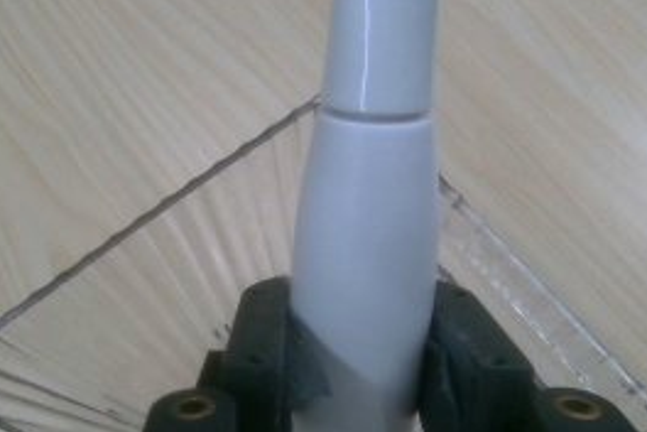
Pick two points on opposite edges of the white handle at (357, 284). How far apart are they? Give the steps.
True size ≈ 2.3 cm
Opposite edges: (292, 282), (434, 287)
Apparent size = sqrt((434 - 292)^2 + (287 - 282)^2) = 142 px
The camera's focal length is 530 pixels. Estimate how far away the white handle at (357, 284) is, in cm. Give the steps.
Distance from the camera = focal length * true size / apparent size = 530 * 2.3 / 142 = 8.6 cm
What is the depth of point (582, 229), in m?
0.221
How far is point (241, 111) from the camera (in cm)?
25.2
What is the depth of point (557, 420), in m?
0.067
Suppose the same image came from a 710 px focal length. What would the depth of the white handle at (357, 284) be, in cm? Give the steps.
Distance from the camera = focal length * true size / apparent size = 710 * 2.3 / 142 = 11.5 cm
